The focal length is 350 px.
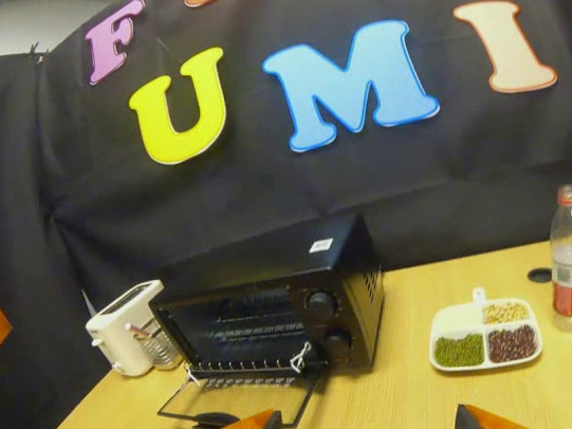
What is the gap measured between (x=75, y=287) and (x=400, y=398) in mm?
1137

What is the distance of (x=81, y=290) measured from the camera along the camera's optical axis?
1.04 meters

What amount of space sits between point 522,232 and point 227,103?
0.77 metres

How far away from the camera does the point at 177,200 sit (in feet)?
2.99

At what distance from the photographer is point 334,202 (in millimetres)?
764

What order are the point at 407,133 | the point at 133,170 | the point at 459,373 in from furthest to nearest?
the point at 133,170
the point at 407,133
the point at 459,373

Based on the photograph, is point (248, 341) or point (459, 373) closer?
point (459, 373)

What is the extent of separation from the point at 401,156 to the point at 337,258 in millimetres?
384

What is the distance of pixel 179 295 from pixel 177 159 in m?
0.51

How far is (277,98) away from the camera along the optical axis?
2.490 feet

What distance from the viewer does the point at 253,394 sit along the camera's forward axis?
44.8cm

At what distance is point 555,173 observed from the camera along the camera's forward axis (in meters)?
0.55

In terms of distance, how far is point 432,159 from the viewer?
2.162ft

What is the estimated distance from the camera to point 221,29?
769 millimetres

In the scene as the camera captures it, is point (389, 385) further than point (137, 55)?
No

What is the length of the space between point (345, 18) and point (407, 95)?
0.27 meters

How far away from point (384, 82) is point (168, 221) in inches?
26.90

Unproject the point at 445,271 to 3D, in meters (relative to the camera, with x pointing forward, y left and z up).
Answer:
(0.633, -0.326, -0.127)

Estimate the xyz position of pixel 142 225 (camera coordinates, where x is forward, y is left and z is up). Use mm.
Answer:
(962, 434, -20)

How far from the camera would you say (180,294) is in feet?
1.60

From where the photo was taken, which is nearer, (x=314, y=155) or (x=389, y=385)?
(x=389, y=385)

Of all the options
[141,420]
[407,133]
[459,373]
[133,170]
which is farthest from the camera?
[133,170]

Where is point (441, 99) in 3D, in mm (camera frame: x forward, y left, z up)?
(626, -303, 287)
